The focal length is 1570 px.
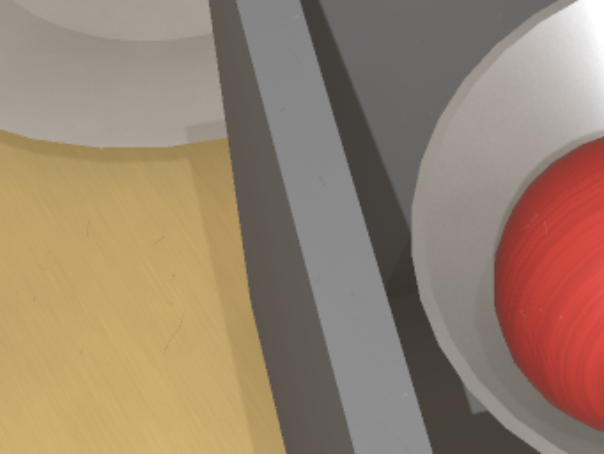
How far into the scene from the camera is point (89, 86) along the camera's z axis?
1.842ft

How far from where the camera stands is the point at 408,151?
451mm

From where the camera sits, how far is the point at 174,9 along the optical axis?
589 mm

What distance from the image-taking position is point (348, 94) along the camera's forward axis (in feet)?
1.39

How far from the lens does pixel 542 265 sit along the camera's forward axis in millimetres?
305

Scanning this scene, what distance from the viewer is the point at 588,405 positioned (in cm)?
31.0

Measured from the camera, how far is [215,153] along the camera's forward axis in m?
0.56

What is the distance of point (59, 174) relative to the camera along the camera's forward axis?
21.82 inches

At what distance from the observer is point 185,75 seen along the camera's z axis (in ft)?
1.85
